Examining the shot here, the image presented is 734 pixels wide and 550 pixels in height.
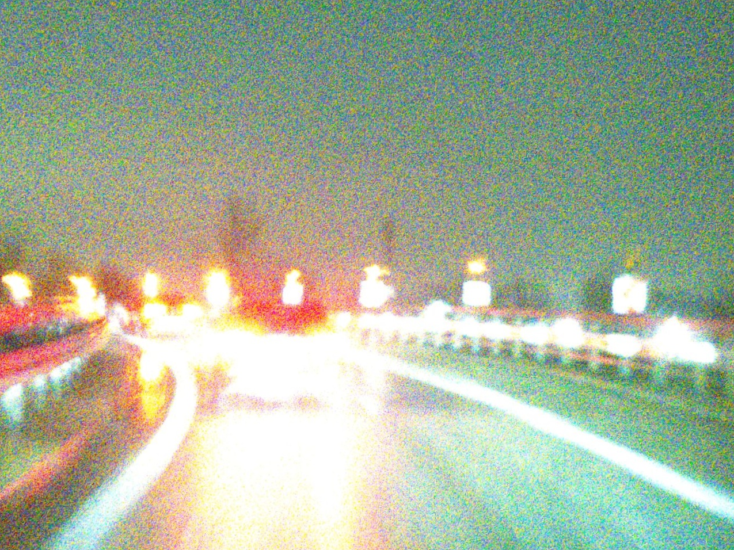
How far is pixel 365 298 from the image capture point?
3255 centimetres

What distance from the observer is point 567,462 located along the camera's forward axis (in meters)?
8.28

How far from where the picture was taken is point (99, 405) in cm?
1140

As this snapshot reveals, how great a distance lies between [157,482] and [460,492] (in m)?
2.39

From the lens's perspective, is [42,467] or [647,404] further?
[647,404]

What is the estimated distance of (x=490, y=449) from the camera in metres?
8.90

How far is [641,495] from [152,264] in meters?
48.3

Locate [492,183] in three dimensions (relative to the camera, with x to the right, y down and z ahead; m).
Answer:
(3.36, -2.35, 24.85)

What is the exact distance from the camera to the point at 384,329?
32.5 metres

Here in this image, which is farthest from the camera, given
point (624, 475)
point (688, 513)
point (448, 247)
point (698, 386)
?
point (448, 247)

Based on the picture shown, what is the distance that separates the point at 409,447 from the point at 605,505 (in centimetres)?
265

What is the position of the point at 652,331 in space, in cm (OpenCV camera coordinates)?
(531, 100, 1706)

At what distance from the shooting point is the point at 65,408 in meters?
10.9

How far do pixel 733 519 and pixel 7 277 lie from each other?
209 feet

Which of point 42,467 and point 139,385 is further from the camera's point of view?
point 139,385

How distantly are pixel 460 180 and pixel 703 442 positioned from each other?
16.1 m

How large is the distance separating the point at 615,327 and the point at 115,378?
9023 millimetres

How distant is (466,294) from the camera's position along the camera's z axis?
82.3 feet

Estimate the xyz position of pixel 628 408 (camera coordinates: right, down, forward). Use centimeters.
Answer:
(351, 170, 1228)

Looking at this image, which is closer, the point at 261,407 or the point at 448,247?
the point at 261,407

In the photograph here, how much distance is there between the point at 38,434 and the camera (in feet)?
29.7

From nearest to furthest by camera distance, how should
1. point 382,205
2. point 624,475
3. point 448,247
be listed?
1. point 624,475
2. point 448,247
3. point 382,205

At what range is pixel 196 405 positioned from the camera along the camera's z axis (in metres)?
12.3
